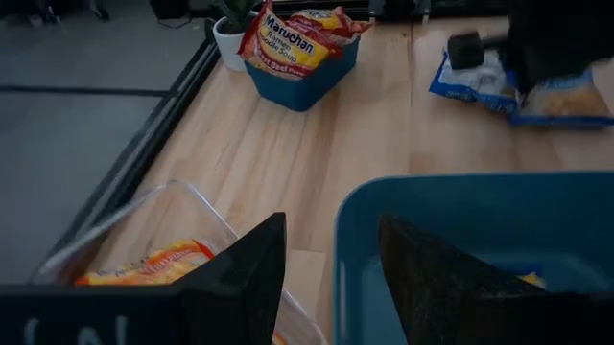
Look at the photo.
How far is it from pixel (x=234, y=26) over to pixel (x=85, y=80), in inches? Reply in plain English. -> Just about 107.6 inches.
what depth is pixel (x=85, y=80) at
Answer in inches. Reply in plain English. -> Around 103.2 inches.
Tell me the distance from the viewpoint to pixel (x=234, y=26). Answer in inches. Reply in plain English. -> Pixel (x=234, y=26) sits about 23.5 inches away.
